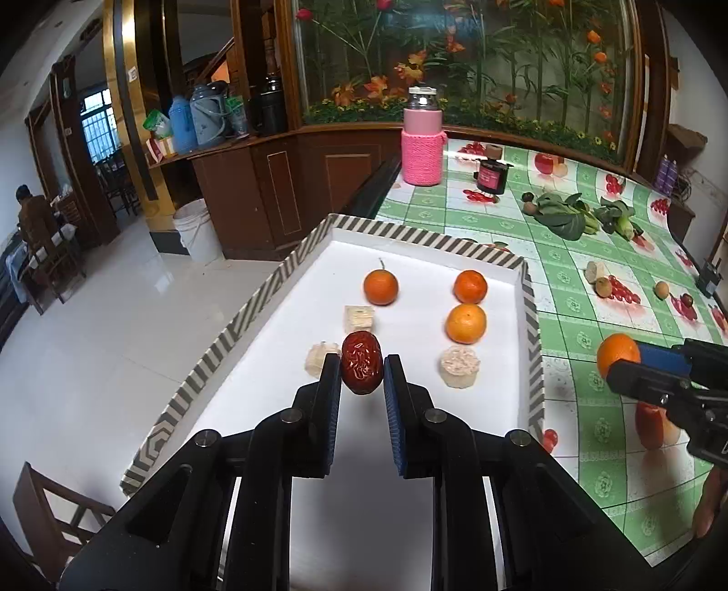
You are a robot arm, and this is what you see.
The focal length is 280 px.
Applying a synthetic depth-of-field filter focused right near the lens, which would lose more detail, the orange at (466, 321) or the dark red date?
The orange.
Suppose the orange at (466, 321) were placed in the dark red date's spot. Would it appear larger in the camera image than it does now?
Yes.
